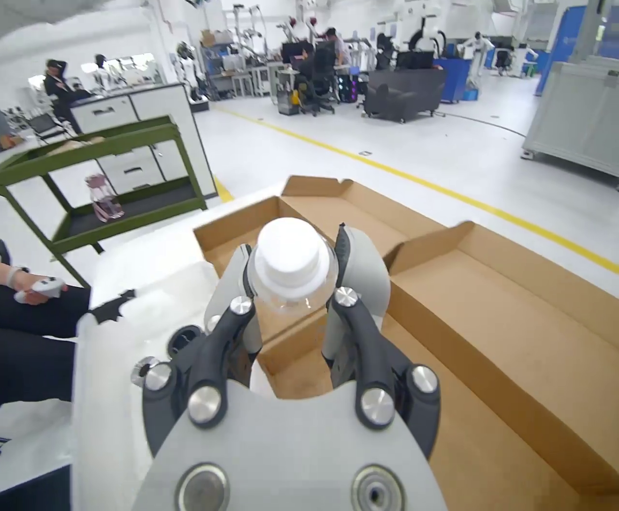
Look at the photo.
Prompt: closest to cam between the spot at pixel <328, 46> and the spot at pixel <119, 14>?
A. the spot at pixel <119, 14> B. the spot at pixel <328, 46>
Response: B.

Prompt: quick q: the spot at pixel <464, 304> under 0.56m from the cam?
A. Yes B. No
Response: A.

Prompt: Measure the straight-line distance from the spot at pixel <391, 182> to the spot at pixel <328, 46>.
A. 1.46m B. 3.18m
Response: B.

